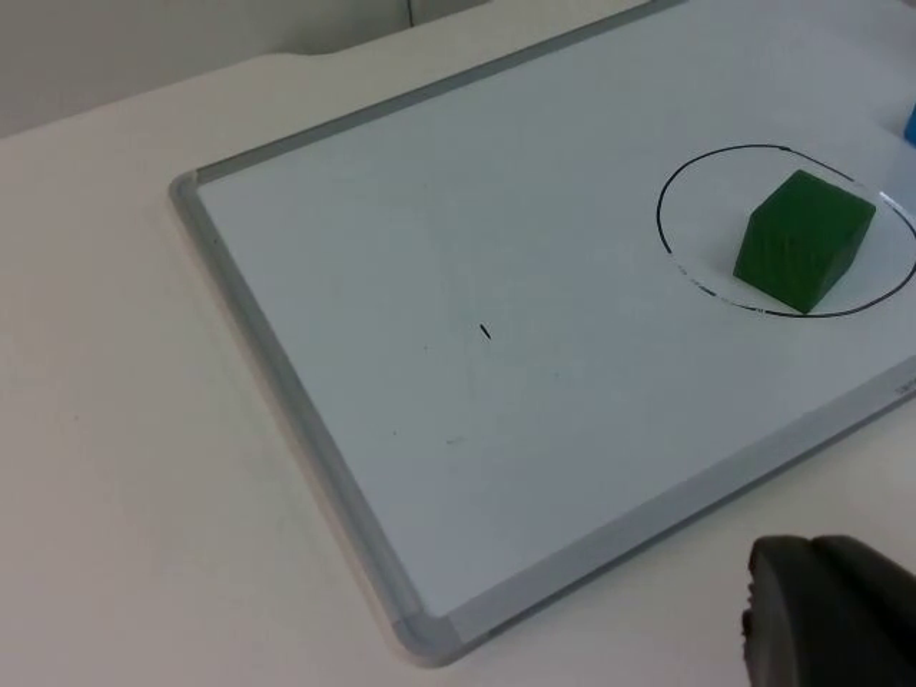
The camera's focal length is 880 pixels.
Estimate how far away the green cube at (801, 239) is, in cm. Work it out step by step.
Actual size ≈ 6.8 cm
Edges: (773, 296), (829, 184)
Apparent size = √((829 − 773)² + (296 − 184)²) = 125 px
Distance = focal length × actual size / apparent size = 880 × 6.8 / 125 = 47.9 cm
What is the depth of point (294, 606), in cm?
40.6
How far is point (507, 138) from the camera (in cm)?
61.8
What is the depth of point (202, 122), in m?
0.659
